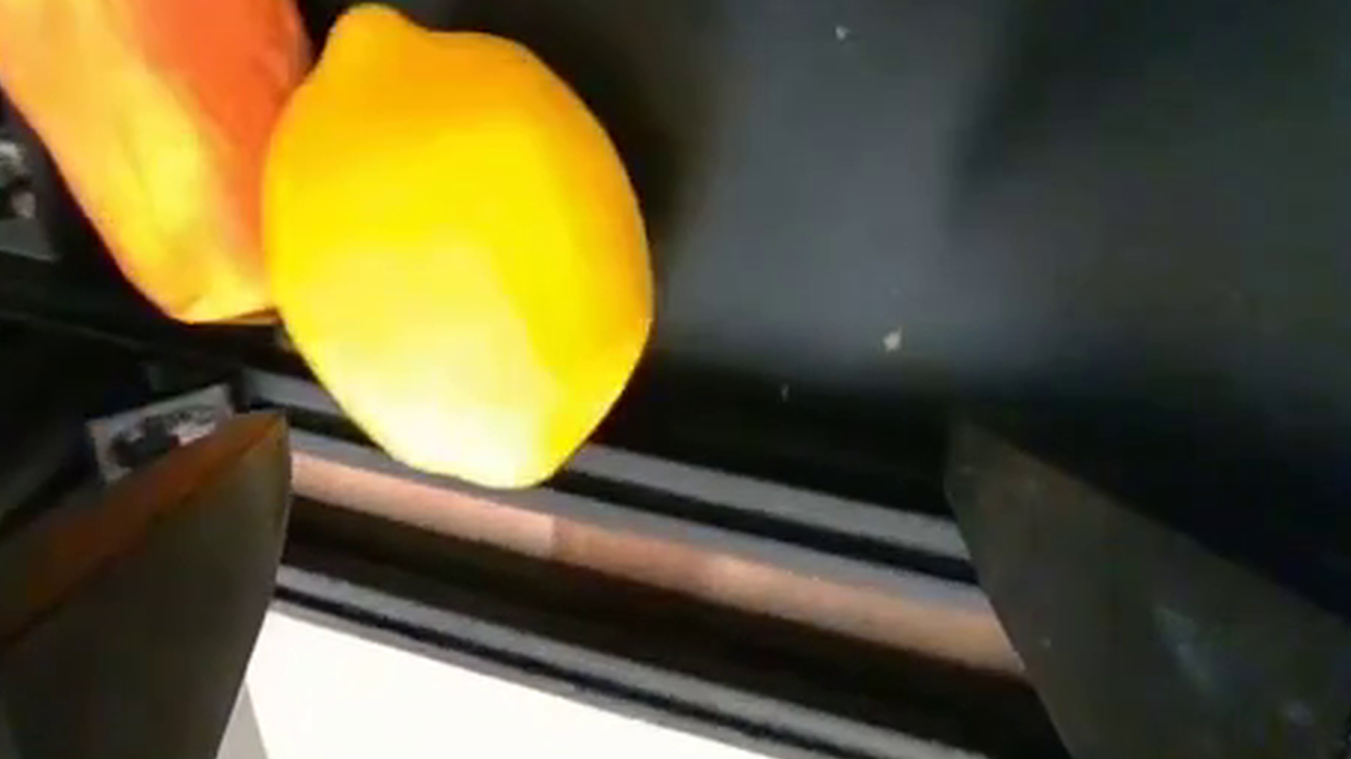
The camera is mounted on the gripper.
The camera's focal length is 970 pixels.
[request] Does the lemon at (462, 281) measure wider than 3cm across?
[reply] Yes.
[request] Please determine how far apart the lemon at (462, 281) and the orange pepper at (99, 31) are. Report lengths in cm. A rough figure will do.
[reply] 6cm.
